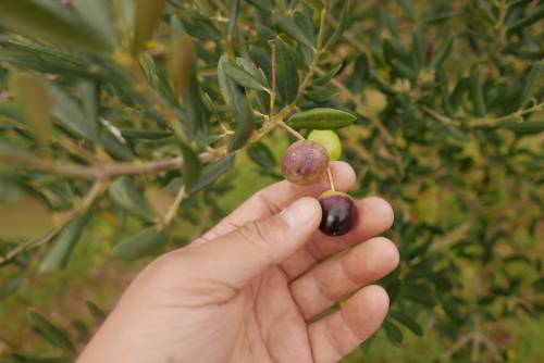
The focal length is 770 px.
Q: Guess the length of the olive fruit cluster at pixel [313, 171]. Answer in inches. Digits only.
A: 1.7
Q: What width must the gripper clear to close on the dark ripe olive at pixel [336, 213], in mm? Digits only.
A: 15
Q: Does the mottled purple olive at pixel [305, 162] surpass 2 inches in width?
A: Nope.
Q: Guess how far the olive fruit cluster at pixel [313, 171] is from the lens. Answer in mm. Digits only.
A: 319
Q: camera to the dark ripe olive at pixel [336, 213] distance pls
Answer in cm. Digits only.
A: 33.9
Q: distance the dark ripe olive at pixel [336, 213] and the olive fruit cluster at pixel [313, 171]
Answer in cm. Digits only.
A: 2.9
